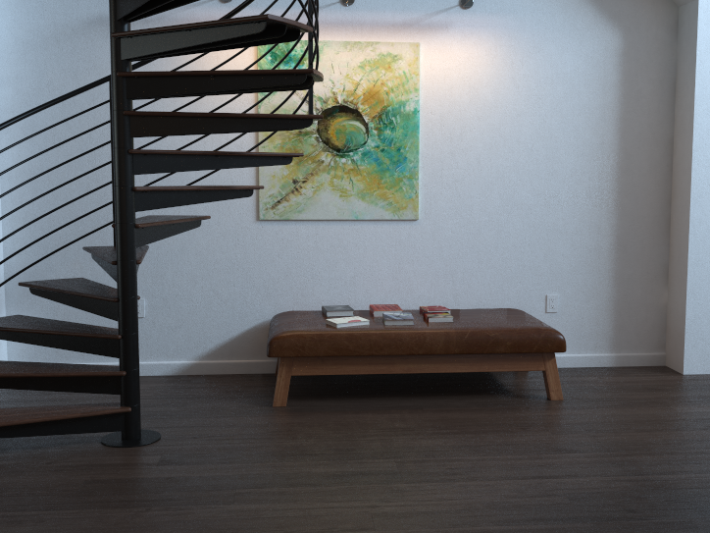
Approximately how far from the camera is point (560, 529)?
132 inches

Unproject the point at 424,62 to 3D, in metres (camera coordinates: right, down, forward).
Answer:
(0.47, -1.39, 5.91)

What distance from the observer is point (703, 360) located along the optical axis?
5963mm

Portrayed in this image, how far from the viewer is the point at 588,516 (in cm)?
347

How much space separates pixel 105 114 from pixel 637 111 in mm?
3643

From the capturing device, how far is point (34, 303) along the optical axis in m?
5.89

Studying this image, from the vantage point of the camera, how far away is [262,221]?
5.95 meters

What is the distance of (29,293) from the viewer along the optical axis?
19.3ft

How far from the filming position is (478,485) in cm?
383

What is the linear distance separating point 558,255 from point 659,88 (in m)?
1.37

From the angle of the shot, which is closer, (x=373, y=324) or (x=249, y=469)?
(x=249, y=469)

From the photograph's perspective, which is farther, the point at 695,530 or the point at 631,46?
the point at 631,46

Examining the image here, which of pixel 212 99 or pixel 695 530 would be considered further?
pixel 212 99

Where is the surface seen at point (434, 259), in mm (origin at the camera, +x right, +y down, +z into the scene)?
(559, -48, 6060)

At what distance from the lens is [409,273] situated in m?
6.05

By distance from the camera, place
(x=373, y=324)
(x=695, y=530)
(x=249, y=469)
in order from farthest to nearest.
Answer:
1. (x=373, y=324)
2. (x=249, y=469)
3. (x=695, y=530)

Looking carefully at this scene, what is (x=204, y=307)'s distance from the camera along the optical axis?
235 inches

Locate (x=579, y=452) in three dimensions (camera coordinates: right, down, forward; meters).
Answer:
(1.12, 0.92, 4.29)

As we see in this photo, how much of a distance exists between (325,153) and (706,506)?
3.38 metres

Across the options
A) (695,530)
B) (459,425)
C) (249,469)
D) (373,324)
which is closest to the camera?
(695,530)

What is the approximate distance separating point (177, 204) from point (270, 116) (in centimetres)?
71

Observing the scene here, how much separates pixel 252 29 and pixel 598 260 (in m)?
3.34

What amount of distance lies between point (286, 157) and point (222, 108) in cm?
120
